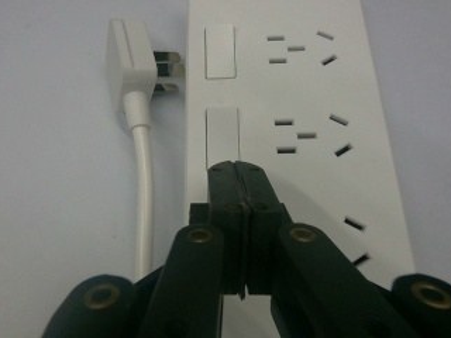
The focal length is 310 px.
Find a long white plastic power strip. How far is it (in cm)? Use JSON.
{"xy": [285, 114], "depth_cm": 13.1}
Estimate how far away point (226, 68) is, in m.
0.140
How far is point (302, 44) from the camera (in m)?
0.141
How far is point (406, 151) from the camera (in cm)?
14.8
